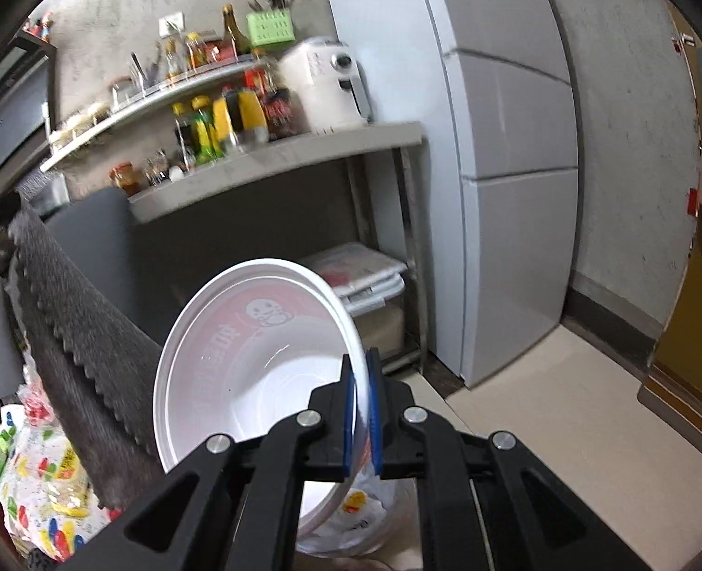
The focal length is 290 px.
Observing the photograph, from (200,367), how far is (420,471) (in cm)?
15.5

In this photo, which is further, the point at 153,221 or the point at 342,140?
the point at 153,221

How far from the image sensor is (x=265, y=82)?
1.804 ft

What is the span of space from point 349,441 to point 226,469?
0.04m

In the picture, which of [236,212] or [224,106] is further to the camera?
[236,212]

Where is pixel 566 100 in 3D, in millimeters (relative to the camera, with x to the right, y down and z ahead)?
(596, -523, 499)

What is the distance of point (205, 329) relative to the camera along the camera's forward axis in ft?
0.56

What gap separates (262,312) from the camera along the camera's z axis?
167mm

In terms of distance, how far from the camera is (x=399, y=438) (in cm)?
7.1

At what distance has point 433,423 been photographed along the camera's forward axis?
0.234 ft

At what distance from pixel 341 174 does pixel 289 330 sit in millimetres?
885

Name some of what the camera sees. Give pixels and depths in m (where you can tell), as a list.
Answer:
- thin plastic bag [357, 507]
- white disposable bowl [245, 351]: 0.170 m
- white fridge [509, 166]: 0.508 m
- grey cloth [79, 342]

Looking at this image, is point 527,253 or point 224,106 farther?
point 527,253

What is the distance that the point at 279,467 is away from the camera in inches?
2.22

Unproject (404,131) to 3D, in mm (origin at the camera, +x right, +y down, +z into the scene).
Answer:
(114, -331, 545)

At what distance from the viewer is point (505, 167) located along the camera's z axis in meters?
0.50

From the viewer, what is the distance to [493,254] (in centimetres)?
57.8

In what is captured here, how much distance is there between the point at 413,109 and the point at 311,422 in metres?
0.68
